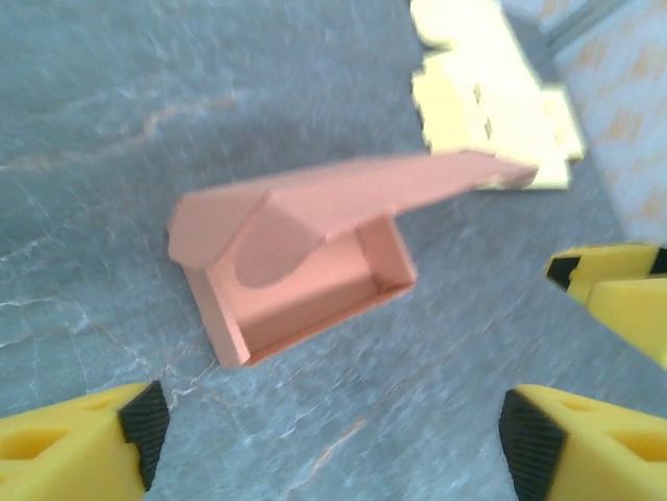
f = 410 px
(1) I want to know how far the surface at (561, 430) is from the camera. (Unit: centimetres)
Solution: ~7.0 centimeters
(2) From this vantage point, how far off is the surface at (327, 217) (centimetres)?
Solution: ~16.5 centimeters
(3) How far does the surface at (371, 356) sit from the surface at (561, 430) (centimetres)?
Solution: ~25.5 centimeters
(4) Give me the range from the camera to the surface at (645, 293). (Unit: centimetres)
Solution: ~16.6 centimeters
